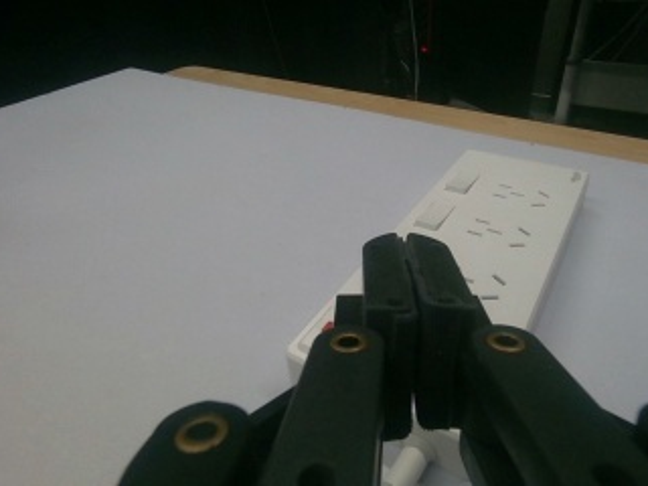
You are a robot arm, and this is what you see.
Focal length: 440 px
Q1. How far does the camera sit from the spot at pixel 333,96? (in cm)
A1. 57.2 centimeters

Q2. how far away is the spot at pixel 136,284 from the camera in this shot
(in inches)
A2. 10.4 inches

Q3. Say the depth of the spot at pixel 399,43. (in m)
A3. 1.849 meters

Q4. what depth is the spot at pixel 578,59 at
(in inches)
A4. 57.0 inches

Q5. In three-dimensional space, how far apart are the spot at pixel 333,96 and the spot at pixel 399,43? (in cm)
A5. 147.0 centimeters

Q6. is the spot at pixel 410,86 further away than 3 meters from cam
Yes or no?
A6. no

